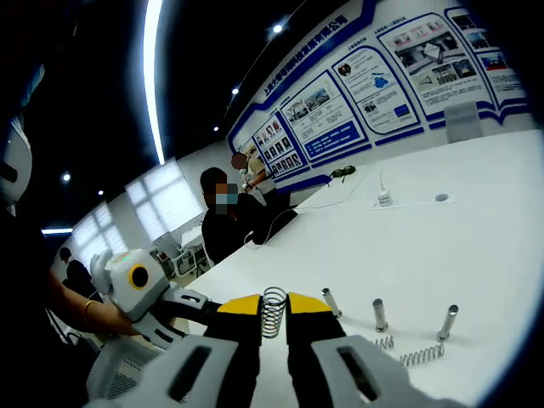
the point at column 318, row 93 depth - 2.05 m
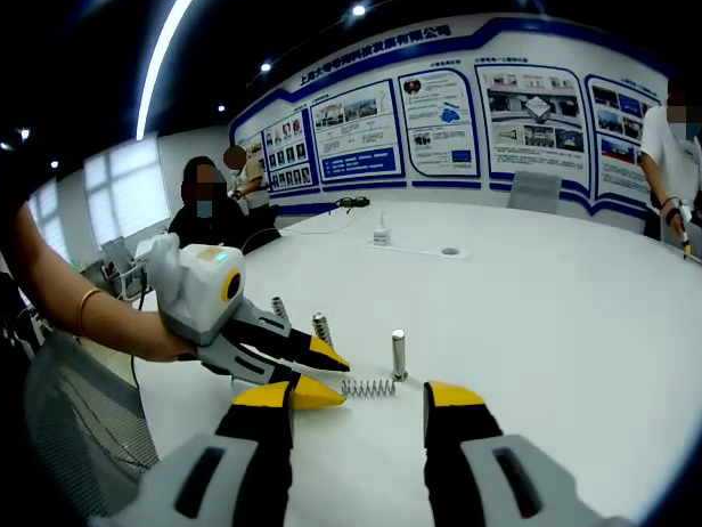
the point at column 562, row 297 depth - 0.27 m
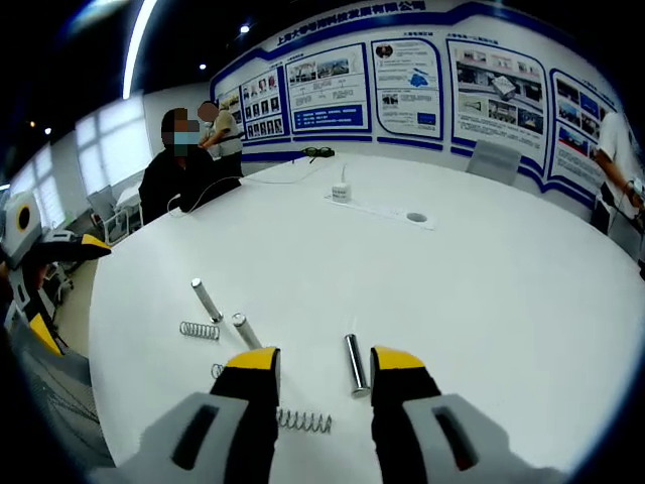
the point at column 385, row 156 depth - 2.05 m
